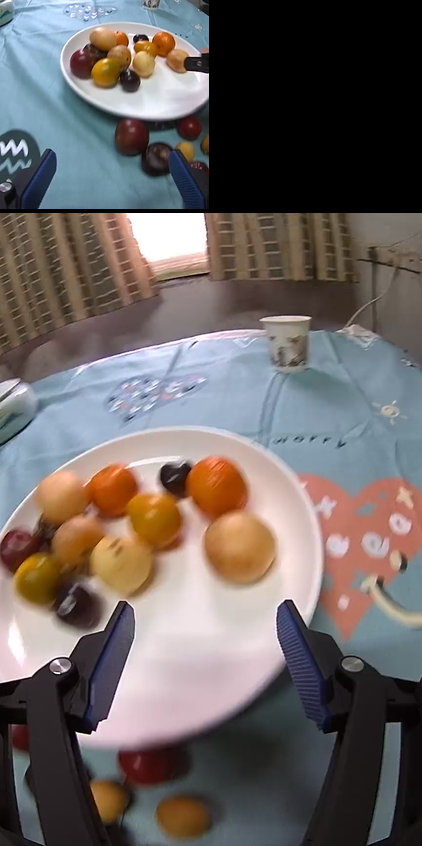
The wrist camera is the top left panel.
The distance from the light blue tablecloth near (0, 92) to the yellow-green fruit near (106, 72) is 7 inches.
The depth of the dark red plum near (81, 62) is 10 inches.
